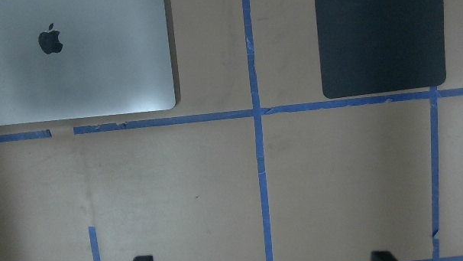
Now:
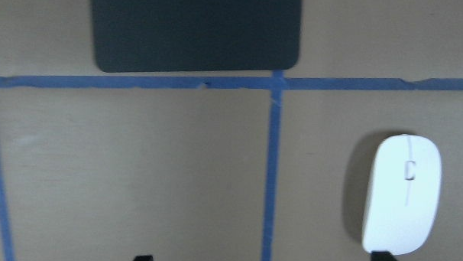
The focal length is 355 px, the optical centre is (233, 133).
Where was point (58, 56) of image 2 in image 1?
[301, 92]
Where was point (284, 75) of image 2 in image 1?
[437, 88]
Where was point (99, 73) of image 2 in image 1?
[325, 99]
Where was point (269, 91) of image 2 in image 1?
[429, 100]
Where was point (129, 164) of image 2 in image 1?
[343, 155]
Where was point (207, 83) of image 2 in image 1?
[390, 98]
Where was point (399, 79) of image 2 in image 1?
out of view
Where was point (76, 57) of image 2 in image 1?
[312, 91]
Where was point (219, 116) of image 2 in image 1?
[399, 118]
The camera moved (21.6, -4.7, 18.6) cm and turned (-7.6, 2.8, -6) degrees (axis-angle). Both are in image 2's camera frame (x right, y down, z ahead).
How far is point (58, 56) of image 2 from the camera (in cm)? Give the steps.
Same point in image 1: (301, 92)
Lens distortion: small
Without the rotation = (301, 92) rotated by (7.6, -2.8, 6) degrees = (291, 51)
Shift in x = 291 − 58 = 233 px
Pixels from centre = 291 − 233 = 58 px
Depth = (focal length × move right − pixels from centre × move ahead) / shift = (355 × 21.6 − 58 × 18.6) / 233 = (7668 − 1078.8) / 233 = 6589.2 / 233 = 28.3 cm
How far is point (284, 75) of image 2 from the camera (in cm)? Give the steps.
Same point in image 1: (437, 88)
Lens distortion: small
Without the rotation = (437, 88) rotated by (7.6, -2.8, 6) degrees = (425, 62)
Shift in x = 425 − 284 = 141 px
Pixels from centre = 425 − 233 = 192 px
Depth = (focal length × move right − pixels from centre × move ahead) / shift = (355 × 21.6 − 192 × 18.6) / 141 = (7668 − 3571.2) / 141 = 4096.8 / 141 = 29.1 cm
